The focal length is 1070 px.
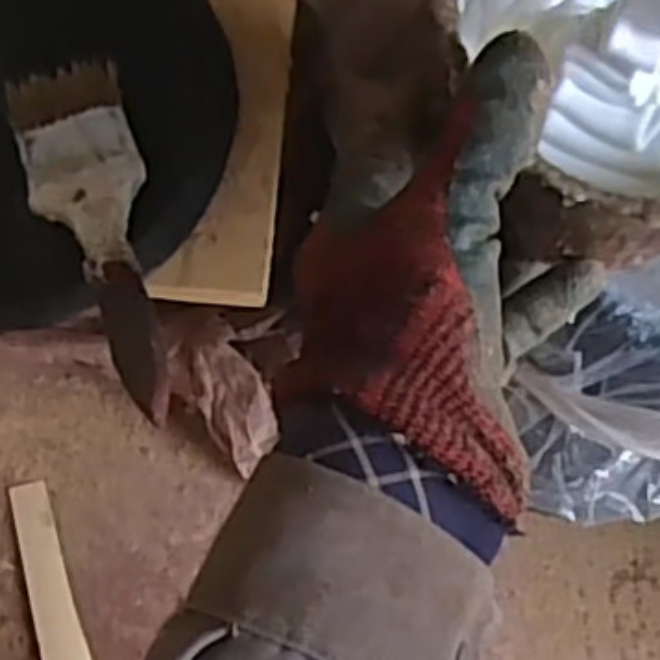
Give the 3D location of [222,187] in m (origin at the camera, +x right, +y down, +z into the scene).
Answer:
(-0.051, -0.067, 0.514)

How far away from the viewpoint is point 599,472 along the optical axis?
52.5 centimetres

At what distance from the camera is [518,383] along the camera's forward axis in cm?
50.5

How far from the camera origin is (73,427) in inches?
29.32

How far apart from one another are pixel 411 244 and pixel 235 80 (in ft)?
0.807

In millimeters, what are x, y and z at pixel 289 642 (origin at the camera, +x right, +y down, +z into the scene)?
(-11, 83, 278)

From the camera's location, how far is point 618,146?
0.376 meters

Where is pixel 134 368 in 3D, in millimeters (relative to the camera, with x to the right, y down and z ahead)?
(-81, 16, 442)

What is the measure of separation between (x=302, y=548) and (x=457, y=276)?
0.297 feet

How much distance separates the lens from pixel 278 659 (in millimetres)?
276

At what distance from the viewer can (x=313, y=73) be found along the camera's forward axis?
2.100ft

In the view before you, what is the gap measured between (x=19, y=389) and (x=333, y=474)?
20.10 inches

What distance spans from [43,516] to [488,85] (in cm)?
51.0

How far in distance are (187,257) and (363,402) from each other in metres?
0.225

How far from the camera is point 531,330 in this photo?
0.399 metres

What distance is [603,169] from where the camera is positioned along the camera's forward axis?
377 millimetres

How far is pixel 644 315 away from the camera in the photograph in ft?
1.430
